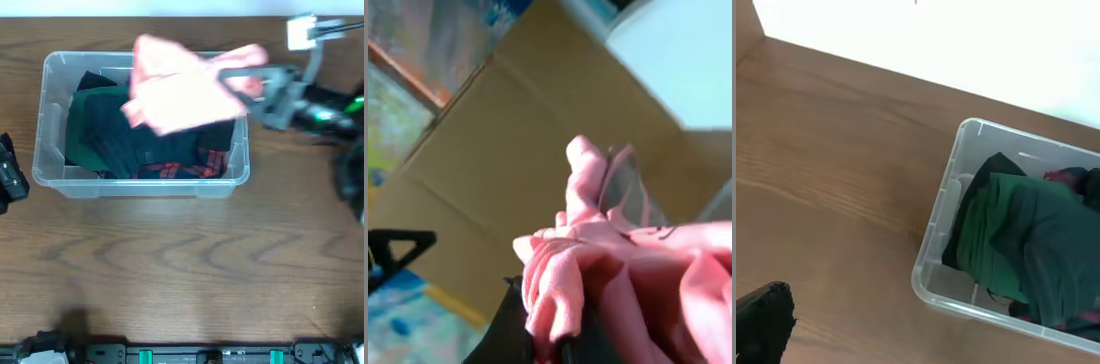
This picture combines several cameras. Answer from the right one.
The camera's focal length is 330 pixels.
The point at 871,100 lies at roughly 69 cm from the camera.
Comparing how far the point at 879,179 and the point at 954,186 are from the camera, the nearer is the point at 954,186.
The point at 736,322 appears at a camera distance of 8 cm.
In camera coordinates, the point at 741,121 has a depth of 64 cm.
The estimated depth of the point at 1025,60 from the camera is 61 cm.
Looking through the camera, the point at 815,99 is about 68 cm away.
